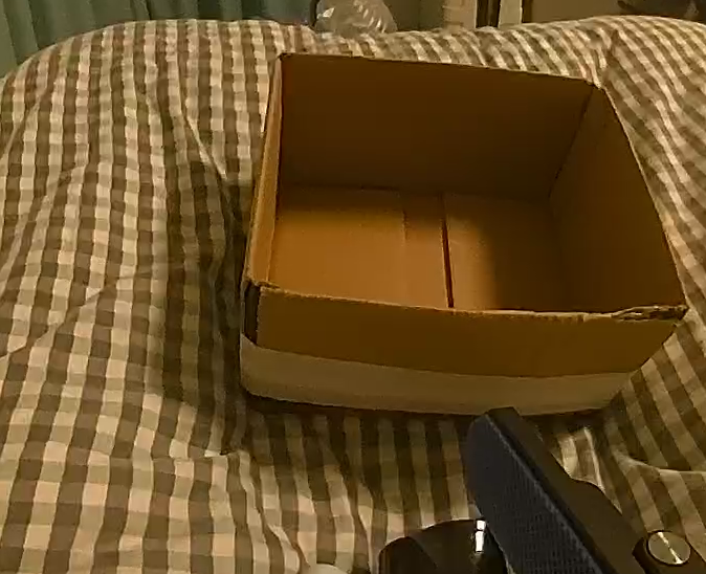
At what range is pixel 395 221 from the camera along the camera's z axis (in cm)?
45.1

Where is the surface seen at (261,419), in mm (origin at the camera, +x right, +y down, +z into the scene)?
(-49, 73, 349)

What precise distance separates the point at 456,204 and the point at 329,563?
0.901 feet

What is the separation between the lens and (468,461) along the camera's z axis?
0.12 metres

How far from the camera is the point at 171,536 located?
23.6 centimetres

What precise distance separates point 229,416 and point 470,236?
219 mm

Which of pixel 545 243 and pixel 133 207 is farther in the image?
pixel 545 243

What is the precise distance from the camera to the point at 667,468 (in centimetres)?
29.7

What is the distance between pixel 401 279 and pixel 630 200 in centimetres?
15.5

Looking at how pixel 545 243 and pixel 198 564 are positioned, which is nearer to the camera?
pixel 198 564

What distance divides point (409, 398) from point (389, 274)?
4.45 inches

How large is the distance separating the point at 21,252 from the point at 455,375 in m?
0.25

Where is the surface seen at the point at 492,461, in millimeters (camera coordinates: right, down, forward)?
(25, 30, 109)

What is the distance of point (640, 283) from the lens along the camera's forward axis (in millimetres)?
339

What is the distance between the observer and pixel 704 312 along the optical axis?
346 mm

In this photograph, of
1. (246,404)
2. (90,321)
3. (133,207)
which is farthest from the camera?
(133,207)

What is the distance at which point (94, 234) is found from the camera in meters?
0.35

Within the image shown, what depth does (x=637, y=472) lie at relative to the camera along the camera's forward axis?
305mm

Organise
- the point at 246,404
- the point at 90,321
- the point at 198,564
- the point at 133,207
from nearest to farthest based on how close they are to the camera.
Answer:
the point at 198,564 < the point at 90,321 < the point at 246,404 < the point at 133,207

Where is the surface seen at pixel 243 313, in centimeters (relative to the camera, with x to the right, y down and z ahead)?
(-4.9, 1.2, 28.6)

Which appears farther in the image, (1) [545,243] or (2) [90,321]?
(1) [545,243]

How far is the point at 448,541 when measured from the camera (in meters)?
0.28

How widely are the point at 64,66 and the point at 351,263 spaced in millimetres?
277
